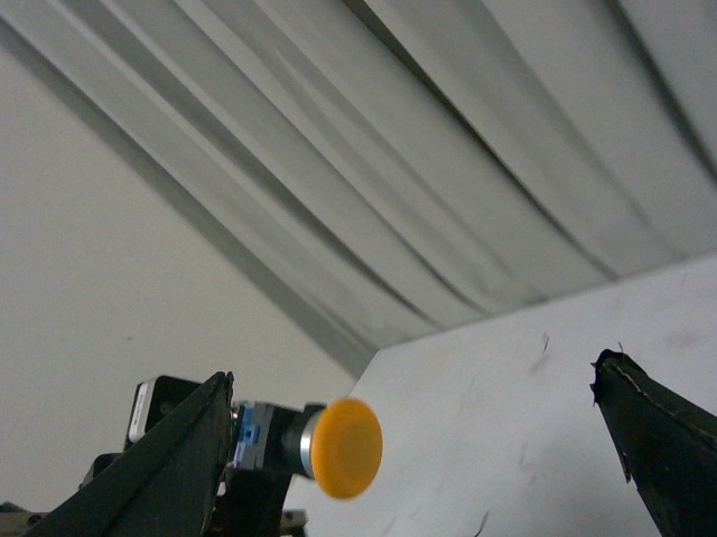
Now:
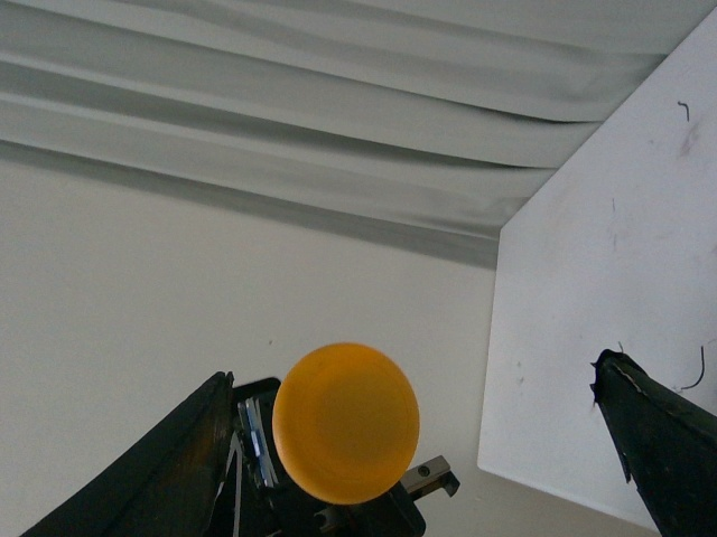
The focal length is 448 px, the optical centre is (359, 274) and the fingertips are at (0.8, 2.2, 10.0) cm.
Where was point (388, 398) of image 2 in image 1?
[374, 445]
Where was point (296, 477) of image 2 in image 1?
[318, 473]
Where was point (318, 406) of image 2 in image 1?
[343, 435]
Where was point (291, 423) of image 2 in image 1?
[326, 440]
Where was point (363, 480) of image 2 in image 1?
[352, 488]
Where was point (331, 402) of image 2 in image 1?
[349, 435]
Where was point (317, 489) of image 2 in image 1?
[327, 486]
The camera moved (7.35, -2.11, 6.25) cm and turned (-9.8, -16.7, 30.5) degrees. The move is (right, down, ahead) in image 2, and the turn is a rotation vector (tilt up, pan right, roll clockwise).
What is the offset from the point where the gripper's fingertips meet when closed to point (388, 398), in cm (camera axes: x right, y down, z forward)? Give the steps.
Match in image 1: (374, 445)
Lens distortion: small
Without the rotation = (374, 445) rotated by (9.8, 16.7, -30.5) degrees = (570, 308)
Shift in x = 570 - 388 = 182 px
Pixels from centre = 570 - 359 = 211 px
Depth = (focal length * move right - pixels from centre * move ahead) / shift = (448 * 7.35 - 211 * 6.25) / 182 = (3292.8 - 1318.75) / 182 = 1974.05 / 182 = 10.8 cm
Right of the camera = (x - centre x) * depth / focal length = (388 - 359) * 10.8 / 448 = 0.7 cm
Down from the camera = (y - centre y) * depth / focal length = (398 - 274) * 10.8 / 448 = 3.0 cm
From the fingertips = (right, down, depth) - fingertips = (0.7, 3.0, 10.8) - (0.8, 2.2, 10.0) = (-0.1, 0.8, 0.8) cm
Is that point where the fingertips would close? maybe
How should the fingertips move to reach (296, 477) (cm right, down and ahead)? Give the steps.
Match in image 1: (318, 473)
Lens distortion: small
Without the rotation = (318, 473) rotated by (9.8, 16.7, -30.5) degrees = (530, 356)
Shift in x = 530 - 296 = 234 px
Pixels from centre = 530 - 359 = 171 px
Depth = (focal length * move right - pixels from centre * move ahead) / shift = (448 * 7.35 - 171 * 6.25) / 234 = (3292.8 - 1068.75) / 234 = 2224.05 / 234 = 9.5 cm
Right of the camera = (x - centre x) * depth / focal length = (296 - 359) * 9.5 / 448 = -1.3 cm
Down from the camera = (y - centre y) * depth / focal length = (477 - 274) * 9.5 / 448 = 4.3 cm
From the fingertips = (right, down, depth) - fingertips = (-1.3, 4.3, 9.5) - (0.8, 2.2, 10.0) = (-2.1, 2.1, -0.5) cm
Is that point where the fingertips would close? maybe
